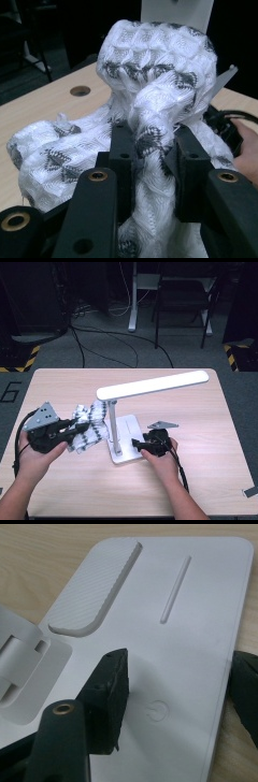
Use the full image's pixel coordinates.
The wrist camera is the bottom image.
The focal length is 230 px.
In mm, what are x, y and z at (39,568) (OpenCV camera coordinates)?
(-87, -83, 243)

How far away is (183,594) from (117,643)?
48 millimetres

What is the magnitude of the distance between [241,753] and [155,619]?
7.8 centimetres

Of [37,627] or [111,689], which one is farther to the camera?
[37,627]

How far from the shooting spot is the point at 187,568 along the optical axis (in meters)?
0.144

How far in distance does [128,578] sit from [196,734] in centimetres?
10.8

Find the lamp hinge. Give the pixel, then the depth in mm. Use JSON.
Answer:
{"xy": [12, 661], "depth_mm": 113}

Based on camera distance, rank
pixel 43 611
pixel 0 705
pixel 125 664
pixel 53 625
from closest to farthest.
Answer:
pixel 125 664 < pixel 0 705 < pixel 53 625 < pixel 43 611

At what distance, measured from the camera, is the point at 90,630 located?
14.0cm

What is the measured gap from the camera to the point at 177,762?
8.8cm

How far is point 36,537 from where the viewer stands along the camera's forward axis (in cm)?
29.1

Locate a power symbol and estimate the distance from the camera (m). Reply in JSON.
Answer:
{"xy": [154, 711], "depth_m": 0.103}

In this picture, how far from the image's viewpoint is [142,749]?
9.6cm

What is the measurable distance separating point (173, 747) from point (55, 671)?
0.240 ft

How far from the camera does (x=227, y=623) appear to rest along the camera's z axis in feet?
0.371

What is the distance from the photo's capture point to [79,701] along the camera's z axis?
0.220 feet

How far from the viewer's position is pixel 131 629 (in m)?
0.131

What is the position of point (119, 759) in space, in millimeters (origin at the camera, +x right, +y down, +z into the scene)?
(-3, 41, 91)

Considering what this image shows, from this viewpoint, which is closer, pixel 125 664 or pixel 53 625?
pixel 125 664
